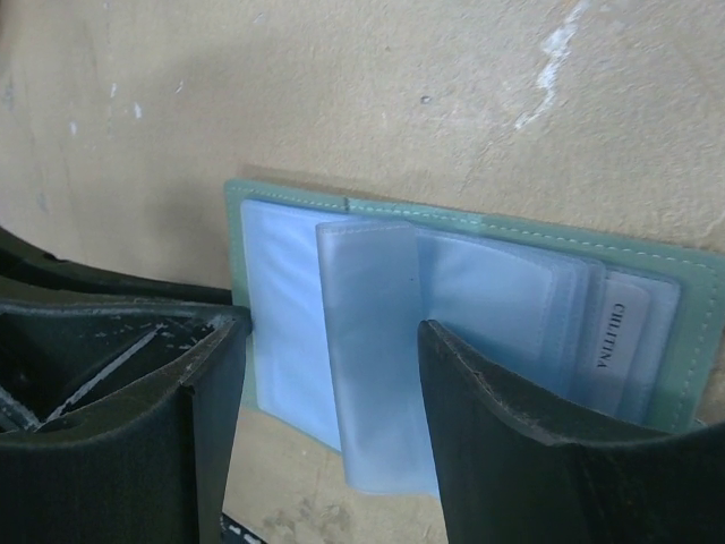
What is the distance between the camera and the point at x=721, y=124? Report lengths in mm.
104 mm
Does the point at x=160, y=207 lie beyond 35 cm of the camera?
No
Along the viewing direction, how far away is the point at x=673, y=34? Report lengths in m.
0.105 m
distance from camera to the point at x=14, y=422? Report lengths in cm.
15.9 cm
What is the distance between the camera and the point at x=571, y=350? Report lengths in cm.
12.8 cm
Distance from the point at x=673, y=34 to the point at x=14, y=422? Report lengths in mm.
215 mm
